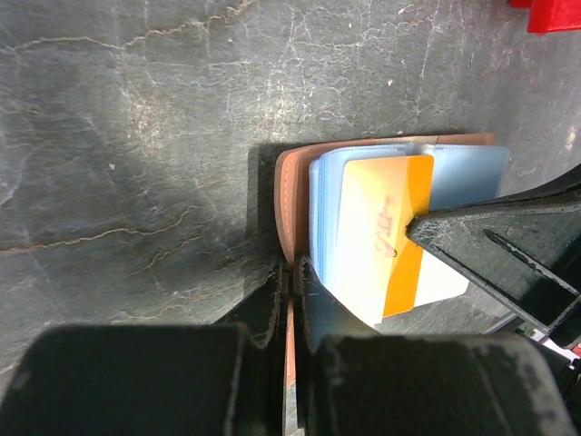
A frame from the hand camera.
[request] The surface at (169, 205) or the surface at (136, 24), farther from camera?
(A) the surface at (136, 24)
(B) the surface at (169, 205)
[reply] B
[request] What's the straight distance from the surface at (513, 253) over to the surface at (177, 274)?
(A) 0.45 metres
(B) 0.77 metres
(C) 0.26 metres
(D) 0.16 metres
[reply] D
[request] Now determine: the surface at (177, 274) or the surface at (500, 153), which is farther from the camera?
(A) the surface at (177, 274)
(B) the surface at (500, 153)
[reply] B
